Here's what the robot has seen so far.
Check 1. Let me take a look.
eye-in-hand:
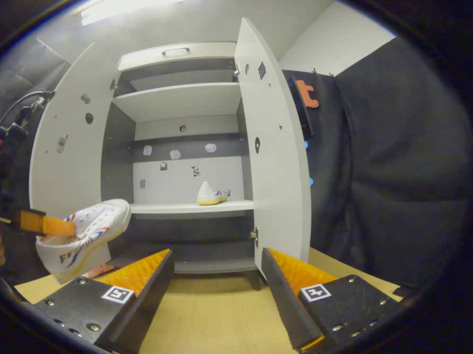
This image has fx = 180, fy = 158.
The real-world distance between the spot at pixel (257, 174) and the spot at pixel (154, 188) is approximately 522 mm.
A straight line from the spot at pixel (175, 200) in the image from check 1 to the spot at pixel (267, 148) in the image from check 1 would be 541 mm long.
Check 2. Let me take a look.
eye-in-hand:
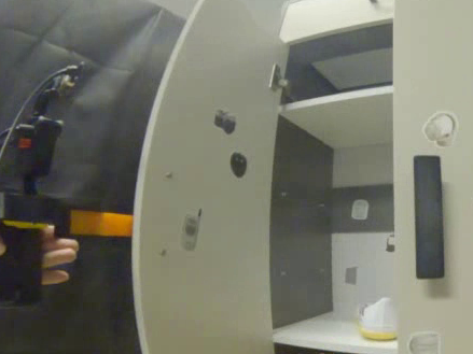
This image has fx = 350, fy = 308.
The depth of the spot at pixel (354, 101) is 572 mm.
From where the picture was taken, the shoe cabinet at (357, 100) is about 567 mm away.
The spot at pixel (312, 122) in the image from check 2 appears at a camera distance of 689 mm.
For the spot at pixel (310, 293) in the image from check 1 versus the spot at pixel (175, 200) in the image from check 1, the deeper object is the spot at pixel (175, 200) in the image from check 1.
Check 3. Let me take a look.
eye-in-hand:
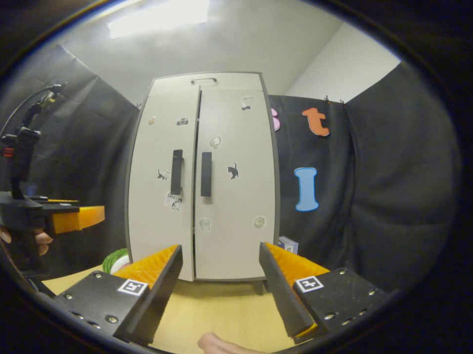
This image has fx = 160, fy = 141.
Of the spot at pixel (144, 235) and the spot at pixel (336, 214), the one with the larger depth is the spot at pixel (336, 214).
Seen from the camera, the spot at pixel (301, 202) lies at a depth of 945 mm.
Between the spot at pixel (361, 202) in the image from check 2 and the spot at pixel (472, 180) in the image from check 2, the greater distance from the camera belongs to the spot at pixel (361, 202) in the image from check 2.
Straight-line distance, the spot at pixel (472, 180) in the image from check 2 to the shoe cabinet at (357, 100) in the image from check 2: 299 mm.
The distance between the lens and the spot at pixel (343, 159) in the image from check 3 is 950 mm.
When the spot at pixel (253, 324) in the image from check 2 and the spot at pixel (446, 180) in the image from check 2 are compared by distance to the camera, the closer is the spot at pixel (446, 180) in the image from check 2.
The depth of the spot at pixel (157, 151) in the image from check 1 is 721 mm.
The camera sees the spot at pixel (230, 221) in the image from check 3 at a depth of 470 mm.
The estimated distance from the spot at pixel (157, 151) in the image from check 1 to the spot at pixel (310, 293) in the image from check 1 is 797 mm.
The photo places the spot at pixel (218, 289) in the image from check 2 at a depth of 462 mm.
